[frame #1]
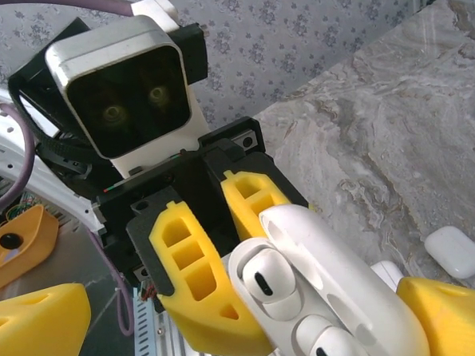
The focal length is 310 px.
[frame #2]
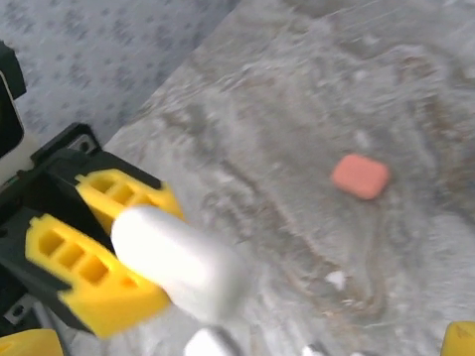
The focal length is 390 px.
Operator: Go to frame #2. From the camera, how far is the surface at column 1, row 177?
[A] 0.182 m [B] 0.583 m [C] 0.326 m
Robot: A
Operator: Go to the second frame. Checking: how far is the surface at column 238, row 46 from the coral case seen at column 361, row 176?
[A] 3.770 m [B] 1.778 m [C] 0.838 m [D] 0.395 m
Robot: D
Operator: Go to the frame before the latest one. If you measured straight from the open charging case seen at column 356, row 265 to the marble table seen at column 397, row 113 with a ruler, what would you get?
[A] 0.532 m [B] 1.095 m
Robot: A
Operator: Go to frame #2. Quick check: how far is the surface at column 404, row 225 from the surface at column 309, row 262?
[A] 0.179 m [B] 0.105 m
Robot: B
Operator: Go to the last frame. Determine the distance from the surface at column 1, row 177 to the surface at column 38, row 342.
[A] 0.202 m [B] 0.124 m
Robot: B
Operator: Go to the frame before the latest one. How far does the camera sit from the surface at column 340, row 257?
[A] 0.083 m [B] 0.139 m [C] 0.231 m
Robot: A
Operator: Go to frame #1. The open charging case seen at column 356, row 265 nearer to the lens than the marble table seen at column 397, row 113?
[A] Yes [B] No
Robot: A
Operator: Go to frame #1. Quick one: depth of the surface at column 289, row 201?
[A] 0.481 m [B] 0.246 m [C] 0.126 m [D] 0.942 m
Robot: C
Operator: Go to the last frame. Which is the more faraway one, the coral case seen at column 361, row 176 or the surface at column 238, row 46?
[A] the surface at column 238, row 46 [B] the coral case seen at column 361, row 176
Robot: A
